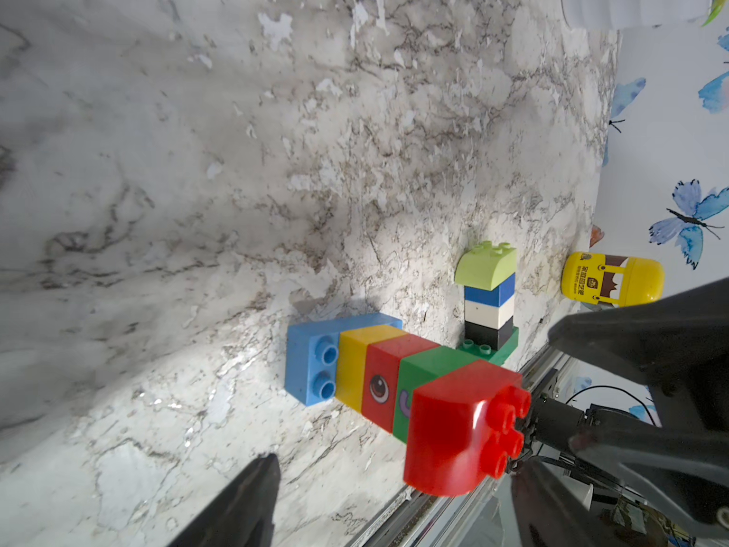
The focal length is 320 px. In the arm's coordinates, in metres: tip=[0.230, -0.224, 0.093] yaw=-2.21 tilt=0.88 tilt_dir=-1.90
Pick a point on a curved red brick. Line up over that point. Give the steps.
Curved red brick: at (456, 429)
Where the gripper would land: (259, 380)
Gap right in the image ≈ 0.020 m
Gap up in the image ≈ 0.007 m, ignoring height (the point only appears below the landing spot because of the viewpoint)
Image right, in the arm's axes = (cos(yaw), sin(yaw)) = (cos(-2.21), sin(-2.21)) = (-0.597, -0.803)
Image up, in the arm's axes = (-sin(yaw), cos(yaw)) = (0.803, -0.597)
Move = gap right · image right + gap up · image up = 0.020 · (-0.597, -0.803) + 0.007 · (0.803, -0.597) = (-0.006, -0.020) m
Target = tip + move = (0.230, -0.224) + (-0.006, -0.020) = (0.224, -0.244) m
Length of the move = √((-0.006)² + (-0.020)²) = 0.021 m
Lined up to begin with (within 0.02 m)? 0.021 ≥ 0.02, so no
